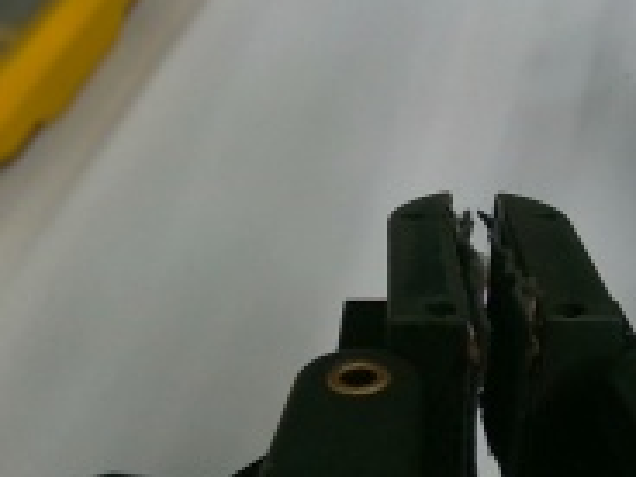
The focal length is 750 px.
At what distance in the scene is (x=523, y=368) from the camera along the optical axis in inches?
3.07

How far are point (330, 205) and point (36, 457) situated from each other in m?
0.123

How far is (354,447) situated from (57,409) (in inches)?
7.42

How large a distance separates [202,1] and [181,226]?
4.60 inches

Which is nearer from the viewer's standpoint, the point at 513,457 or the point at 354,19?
the point at 513,457

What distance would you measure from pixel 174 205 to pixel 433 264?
0.194 m

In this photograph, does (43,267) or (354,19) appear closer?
(43,267)

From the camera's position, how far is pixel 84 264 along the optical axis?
0.844ft

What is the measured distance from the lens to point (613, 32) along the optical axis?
326 mm

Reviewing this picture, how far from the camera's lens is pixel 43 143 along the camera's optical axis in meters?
0.285

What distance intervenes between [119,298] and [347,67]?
132 millimetres

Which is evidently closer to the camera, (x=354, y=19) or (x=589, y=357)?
(x=589, y=357)

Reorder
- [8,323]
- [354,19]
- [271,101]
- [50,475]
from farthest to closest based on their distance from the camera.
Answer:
[354,19], [271,101], [8,323], [50,475]

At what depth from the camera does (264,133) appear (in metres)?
0.290

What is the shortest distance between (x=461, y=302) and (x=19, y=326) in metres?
0.199

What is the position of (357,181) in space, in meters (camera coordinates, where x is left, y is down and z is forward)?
(-0.015, -0.021, 0.278)

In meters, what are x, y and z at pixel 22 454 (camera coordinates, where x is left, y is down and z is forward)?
(0.083, 0.061, 0.223)

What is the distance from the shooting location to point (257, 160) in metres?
0.283

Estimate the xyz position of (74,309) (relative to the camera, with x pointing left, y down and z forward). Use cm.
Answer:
(7.6, 2.3, 24.8)

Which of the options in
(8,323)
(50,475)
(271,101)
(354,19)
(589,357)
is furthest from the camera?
(354,19)

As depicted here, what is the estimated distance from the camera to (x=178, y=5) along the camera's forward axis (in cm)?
32.8

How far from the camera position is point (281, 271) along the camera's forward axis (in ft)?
0.842

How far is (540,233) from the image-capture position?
3.62 inches
